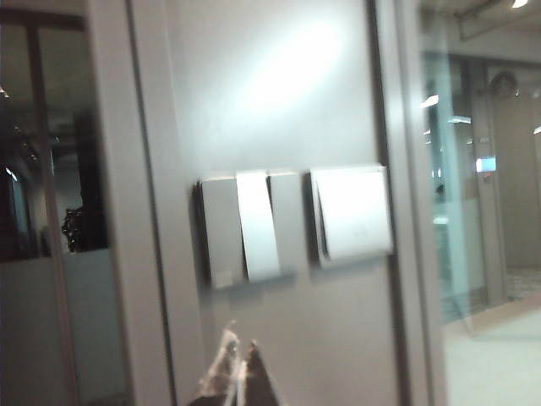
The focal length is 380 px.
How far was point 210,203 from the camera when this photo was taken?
0.973ft

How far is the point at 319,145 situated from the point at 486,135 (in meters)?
3.34

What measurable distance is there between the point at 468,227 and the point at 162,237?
3.26m

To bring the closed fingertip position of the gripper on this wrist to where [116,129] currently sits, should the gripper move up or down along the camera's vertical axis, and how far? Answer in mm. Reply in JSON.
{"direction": "up", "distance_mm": 89}

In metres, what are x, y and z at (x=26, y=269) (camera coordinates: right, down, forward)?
(-1.414, 0.368, 2.171)

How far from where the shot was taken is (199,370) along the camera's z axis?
295 mm

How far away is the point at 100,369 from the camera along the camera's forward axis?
2307 millimetres

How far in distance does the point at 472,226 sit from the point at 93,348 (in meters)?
2.87

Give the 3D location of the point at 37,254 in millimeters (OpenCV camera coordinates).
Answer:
(-1355, 283, 2177)

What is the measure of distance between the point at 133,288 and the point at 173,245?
0.130ft

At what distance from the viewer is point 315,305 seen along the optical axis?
1.147 ft

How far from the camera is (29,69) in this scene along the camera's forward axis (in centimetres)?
202.5

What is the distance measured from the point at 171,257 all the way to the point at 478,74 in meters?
3.54

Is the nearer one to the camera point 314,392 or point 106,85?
point 106,85

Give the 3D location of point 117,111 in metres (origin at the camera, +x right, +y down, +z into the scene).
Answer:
(-0.110, -0.064, 0.264)

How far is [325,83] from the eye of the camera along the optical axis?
35.3 centimetres

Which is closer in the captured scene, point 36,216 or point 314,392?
point 314,392

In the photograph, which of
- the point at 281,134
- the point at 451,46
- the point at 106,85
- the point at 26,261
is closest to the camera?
the point at 106,85

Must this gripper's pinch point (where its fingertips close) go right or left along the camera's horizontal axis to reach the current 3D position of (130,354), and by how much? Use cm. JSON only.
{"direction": "left", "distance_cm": 9.3}

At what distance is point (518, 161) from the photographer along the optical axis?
128.23 inches

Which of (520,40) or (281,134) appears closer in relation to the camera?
(281,134)

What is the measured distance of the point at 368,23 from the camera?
37.4 centimetres

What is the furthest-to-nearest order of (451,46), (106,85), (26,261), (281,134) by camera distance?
1. (451,46)
2. (26,261)
3. (281,134)
4. (106,85)

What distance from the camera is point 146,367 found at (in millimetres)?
275

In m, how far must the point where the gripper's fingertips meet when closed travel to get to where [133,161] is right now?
0.21

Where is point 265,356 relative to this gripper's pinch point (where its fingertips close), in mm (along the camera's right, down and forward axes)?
(-1, 92, 233)

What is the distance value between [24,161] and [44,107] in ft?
1.06
